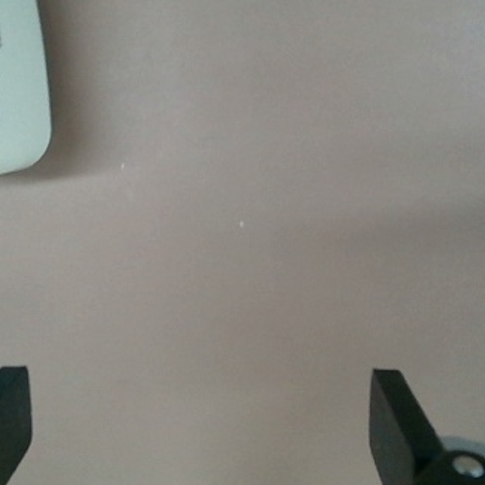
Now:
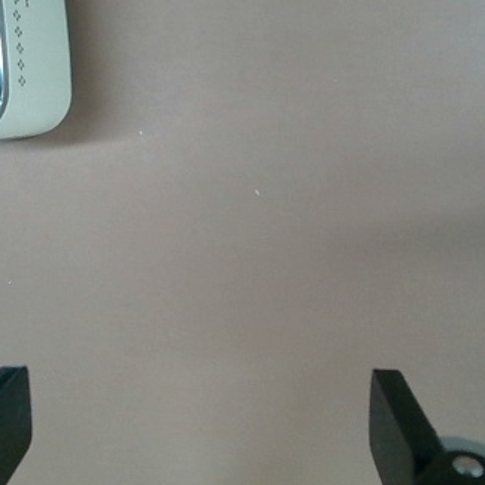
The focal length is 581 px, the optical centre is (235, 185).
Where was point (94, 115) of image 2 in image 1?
[75, 149]
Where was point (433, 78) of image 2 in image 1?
[417, 105]
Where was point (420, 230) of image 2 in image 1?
[408, 259]
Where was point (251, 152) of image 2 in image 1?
[234, 184]
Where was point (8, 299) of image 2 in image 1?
out of view
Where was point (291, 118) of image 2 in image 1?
[274, 148]
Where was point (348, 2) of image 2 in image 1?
[329, 30]
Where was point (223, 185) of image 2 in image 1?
[207, 217]
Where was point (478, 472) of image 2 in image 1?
on the gripper
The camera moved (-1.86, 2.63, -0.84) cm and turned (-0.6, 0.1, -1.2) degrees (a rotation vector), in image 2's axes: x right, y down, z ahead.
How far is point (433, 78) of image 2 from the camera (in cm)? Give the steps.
In image 1: (417, 105)
Lens distortion: small
With the camera's turn undone = (417, 105) rotated by (0.6, -0.1, 1.2) degrees = (418, 103)
Shift in y = 103 - 78 = 25 px
Pixels from centre = 103 - 185 = -82 px
Depth = (focal length · move down - pixels from centre · move ahead) / shift = (581 · 2.63 - (-82) · (-0.84)) / 25 = (1528.03 - 68.88) / 25 = 1459.15 / 25 = 58.4 cm
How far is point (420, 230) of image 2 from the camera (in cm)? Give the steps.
In image 1: (408, 259)
Lens distortion: small
With the camera's turn undone = (408, 259) rotated by (0.6, -0.1, 1.2) degrees = (405, 256)
Shift in y = 256 - 230 = 26 px
Pixels from centre = 256 - 185 = 71 px
Depth = (focal length · move down - pixels from centre · move ahead) / shift = (581 · 2.63 - 71 · (-0.84)) / 26 = (1528.03 - (-59.64)) / 26 = 1587.67 / 26 = 61.1 cm
